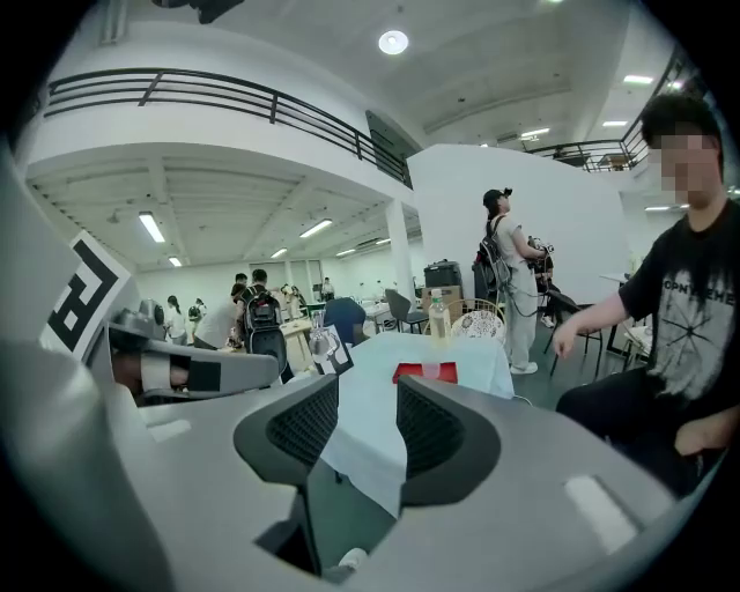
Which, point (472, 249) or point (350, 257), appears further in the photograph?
point (350, 257)

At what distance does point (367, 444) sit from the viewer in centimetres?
29.2

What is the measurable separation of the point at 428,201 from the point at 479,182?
1.040 m

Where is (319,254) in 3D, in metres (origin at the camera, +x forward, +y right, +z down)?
(5.611, -1.609, -1.237)

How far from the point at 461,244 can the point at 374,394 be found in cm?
315.6

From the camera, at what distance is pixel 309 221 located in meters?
3.824

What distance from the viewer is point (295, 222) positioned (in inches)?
146.42

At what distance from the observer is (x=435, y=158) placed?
2.926 meters

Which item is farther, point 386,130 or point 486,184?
point 386,130

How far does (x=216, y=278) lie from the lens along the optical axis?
469.6 centimetres

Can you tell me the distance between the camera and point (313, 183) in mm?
2059

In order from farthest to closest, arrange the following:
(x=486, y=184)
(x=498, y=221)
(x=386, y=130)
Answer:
(x=386, y=130) > (x=486, y=184) > (x=498, y=221)

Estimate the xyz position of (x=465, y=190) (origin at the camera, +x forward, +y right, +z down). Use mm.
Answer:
(2678, 1757, -1853)

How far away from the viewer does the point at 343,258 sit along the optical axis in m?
5.817

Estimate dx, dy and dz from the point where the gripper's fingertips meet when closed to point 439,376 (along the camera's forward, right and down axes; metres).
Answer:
(0.375, 0.224, 0.203)

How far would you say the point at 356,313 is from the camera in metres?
1.619

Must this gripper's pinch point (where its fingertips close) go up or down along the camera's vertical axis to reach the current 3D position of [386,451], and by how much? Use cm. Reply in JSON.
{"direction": "down", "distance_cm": 25.2}

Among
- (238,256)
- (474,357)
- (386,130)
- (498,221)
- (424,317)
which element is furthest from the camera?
(238,256)

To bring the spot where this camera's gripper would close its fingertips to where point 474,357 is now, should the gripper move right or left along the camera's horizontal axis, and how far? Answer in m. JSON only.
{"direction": "right", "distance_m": 0.376}

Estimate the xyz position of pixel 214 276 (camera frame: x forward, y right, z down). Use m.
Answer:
(4.643, -5.032, -0.504)

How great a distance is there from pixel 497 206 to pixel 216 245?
5.724 meters

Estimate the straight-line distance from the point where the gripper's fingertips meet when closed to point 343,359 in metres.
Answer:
0.575

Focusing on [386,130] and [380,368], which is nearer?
[380,368]

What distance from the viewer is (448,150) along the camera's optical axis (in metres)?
2.725

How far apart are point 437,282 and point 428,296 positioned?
0.279 m

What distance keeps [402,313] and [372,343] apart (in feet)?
3.755

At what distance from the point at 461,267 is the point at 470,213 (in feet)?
3.249
